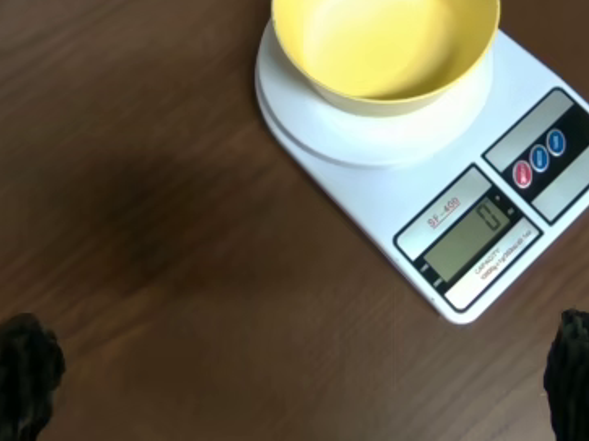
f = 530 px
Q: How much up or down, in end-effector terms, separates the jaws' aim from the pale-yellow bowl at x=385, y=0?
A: Up by 2 centimetres.
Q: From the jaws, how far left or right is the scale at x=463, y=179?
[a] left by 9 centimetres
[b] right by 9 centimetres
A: b
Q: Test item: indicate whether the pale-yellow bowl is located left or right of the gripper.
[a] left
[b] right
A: b
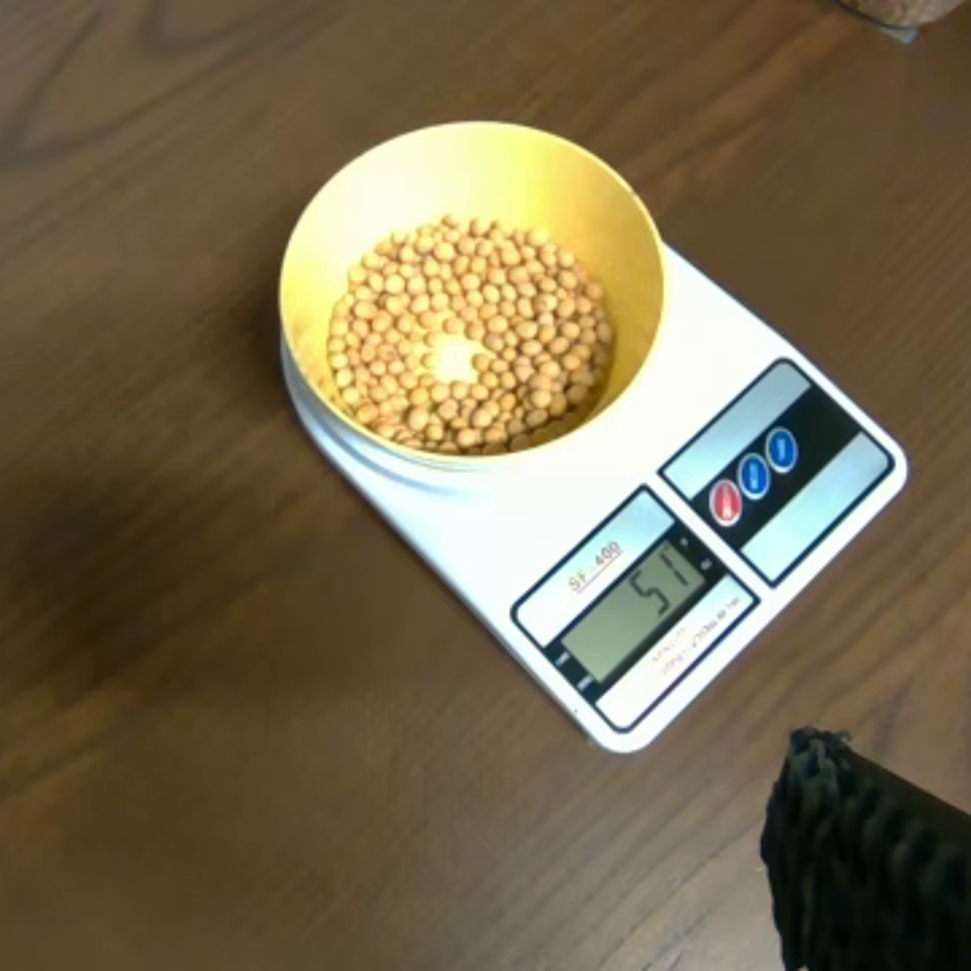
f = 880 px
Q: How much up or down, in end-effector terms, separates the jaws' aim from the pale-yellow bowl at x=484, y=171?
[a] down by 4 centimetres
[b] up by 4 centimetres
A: b
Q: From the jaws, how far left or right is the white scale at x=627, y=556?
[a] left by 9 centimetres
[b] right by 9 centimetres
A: b
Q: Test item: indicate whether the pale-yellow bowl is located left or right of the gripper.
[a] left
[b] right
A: b
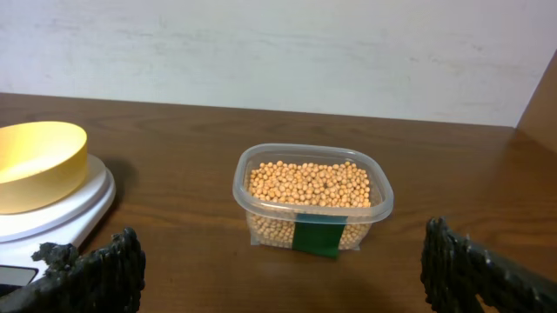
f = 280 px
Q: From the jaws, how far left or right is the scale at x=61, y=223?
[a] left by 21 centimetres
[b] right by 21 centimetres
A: a
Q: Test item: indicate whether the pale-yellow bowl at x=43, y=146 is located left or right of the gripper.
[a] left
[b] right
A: a
